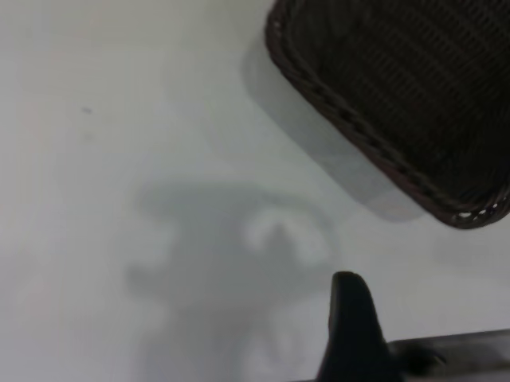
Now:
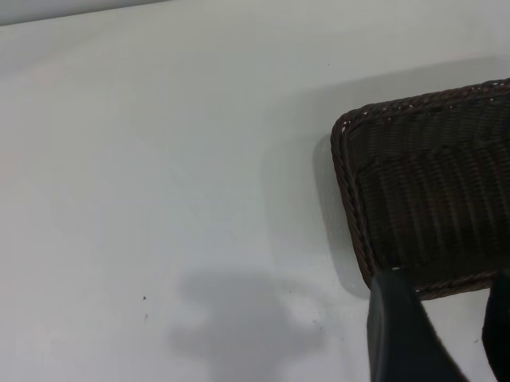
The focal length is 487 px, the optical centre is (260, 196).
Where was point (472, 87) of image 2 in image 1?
out of view
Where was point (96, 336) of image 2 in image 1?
[8, 149]
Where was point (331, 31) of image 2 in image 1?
out of view
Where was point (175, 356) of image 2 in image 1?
[124, 186]
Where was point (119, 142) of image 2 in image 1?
out of view
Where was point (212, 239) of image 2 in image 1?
[185, 29]
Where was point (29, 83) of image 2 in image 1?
out of view
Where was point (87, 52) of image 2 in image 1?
out of view
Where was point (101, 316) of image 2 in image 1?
[16, 122]
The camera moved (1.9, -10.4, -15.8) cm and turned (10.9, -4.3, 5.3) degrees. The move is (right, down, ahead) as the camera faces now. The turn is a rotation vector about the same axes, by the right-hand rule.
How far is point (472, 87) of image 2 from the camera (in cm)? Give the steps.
In image 1: out of view, so can't triangulate
Depth by eye ≈ 48.8 cm
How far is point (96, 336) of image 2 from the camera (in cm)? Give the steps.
In image 1: (8, 149)
Lens distortion: small
Corrected for the turn = (8, 149) rotated by (-10.9, 4.3, -5.3) degrees = (53, 263)
Disparity in y = 263 − 336 = -73 px
Pixels from centre = 263 − 196 = 67 px
Depth = (focal length × move down − pixels from centre × move ahead) ÷ disparity = (487 × (-10.4) − 67 × (-15.8)) ÷ (-73) = (-5064.8 − (-1058.6)) ÷ (-73) = -4006.2 ÷ (-73) = 54.9 cm
